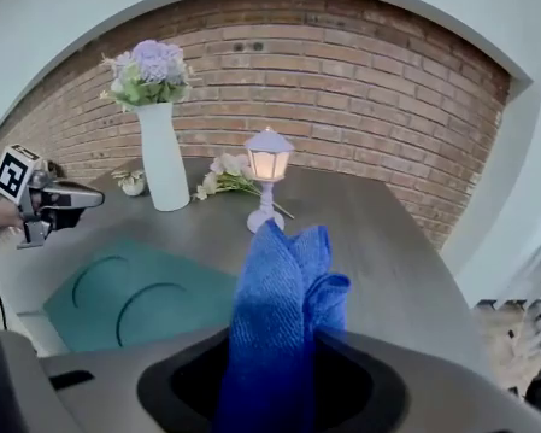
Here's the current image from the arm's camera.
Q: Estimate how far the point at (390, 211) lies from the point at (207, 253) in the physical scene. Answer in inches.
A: Approximately 19.5 inches.
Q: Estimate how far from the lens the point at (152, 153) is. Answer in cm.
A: Approximately 33.9 centimeters.
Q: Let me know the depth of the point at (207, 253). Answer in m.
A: Approximately 0.298 meters.
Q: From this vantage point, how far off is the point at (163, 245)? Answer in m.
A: Approximately 0.309 meters.
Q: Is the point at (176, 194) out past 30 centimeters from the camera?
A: Yes.
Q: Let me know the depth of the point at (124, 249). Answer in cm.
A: Approximately 28.9 centimeters.
